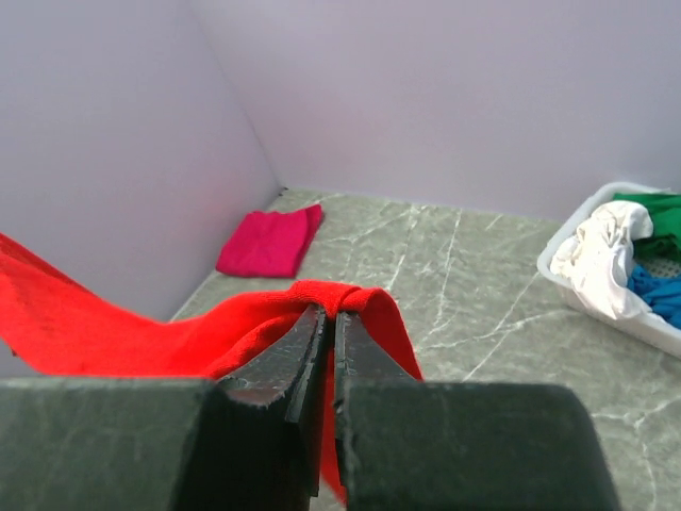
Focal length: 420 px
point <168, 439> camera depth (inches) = 1.2
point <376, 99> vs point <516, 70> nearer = point <516, 70>
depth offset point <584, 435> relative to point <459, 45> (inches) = -26.7
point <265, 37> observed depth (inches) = 35.7
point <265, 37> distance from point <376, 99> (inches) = 11.1
